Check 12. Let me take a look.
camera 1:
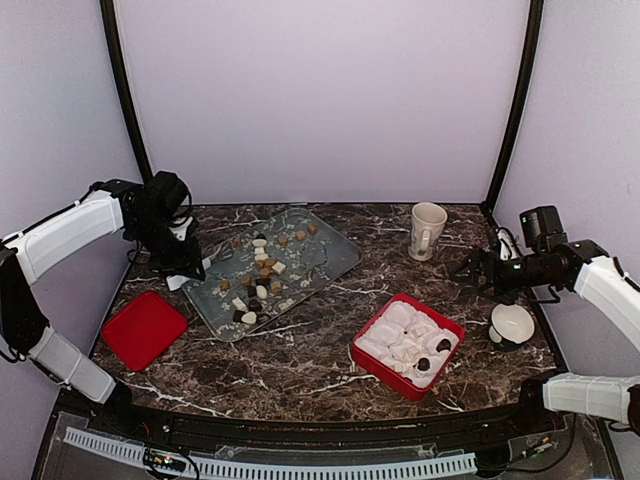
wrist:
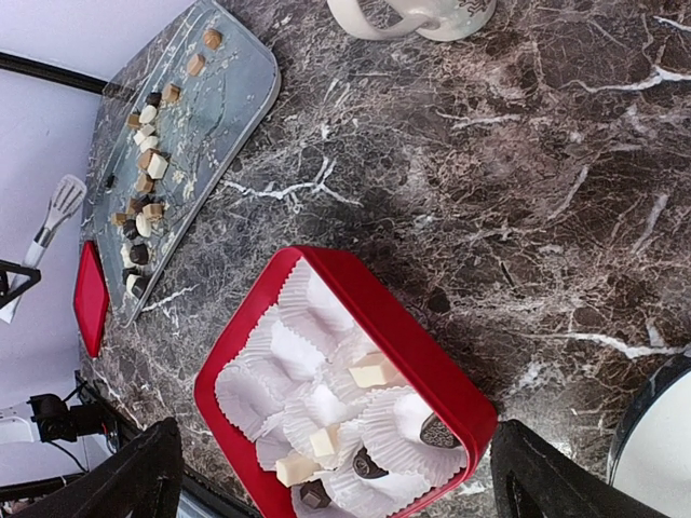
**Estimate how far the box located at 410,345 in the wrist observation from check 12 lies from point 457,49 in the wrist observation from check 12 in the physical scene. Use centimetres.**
~21.2 centimetres

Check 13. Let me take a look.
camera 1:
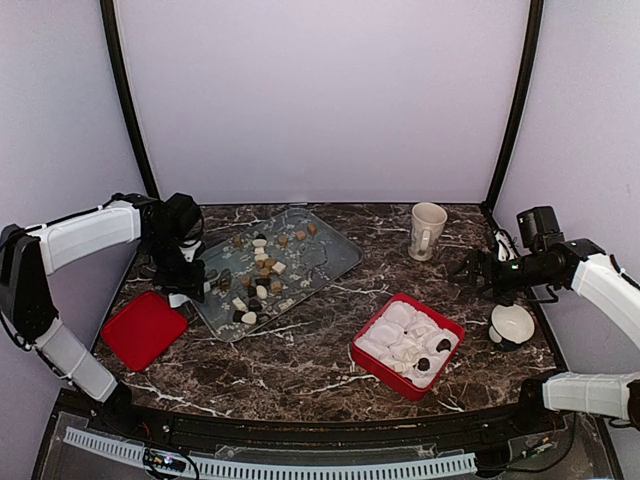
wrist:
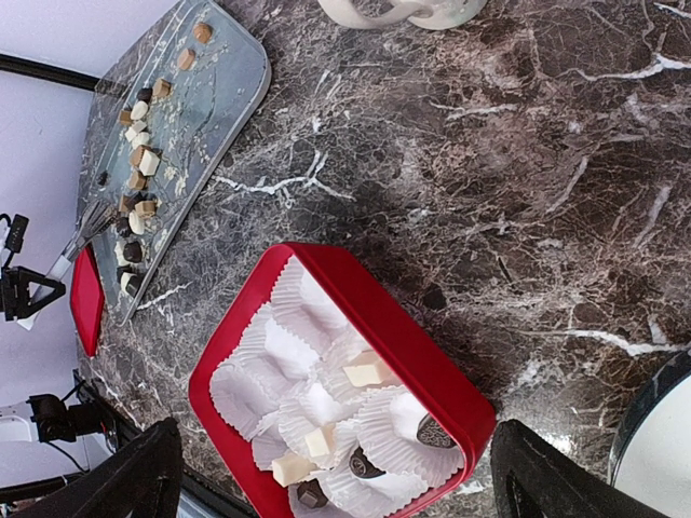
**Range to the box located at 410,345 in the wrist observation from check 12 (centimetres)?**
~20.8 centimetres

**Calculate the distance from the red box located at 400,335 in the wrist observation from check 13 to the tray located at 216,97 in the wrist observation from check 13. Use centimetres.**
~32.3 centimetres

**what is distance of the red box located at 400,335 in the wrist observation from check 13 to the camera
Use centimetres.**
~20.8 centimetres

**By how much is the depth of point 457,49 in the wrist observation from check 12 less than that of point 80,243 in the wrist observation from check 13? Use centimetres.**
23.6 centimetres

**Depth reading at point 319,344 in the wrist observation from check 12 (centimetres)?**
~26.3 centimetres

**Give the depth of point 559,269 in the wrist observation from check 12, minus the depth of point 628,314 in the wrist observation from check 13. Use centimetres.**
3.2 centimetres

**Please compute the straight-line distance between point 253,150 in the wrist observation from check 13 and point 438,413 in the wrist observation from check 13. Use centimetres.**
~27.8 centimetres

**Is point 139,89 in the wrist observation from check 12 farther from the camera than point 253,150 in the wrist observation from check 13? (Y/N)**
Y

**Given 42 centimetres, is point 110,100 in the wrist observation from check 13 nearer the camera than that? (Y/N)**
N

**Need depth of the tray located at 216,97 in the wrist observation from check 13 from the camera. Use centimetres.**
~37.0 centimetres

